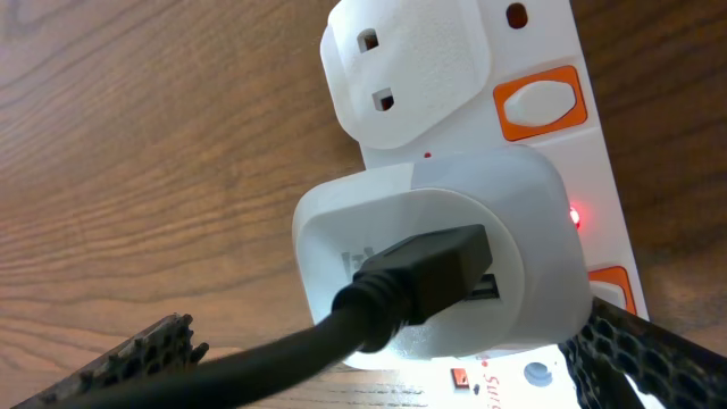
1. The gripper should point straight at the white adapter at (394, 202). How far must it move in each in-plane direction? Use millimetres. Number only. Count right and down as positive.
(+7, -39)
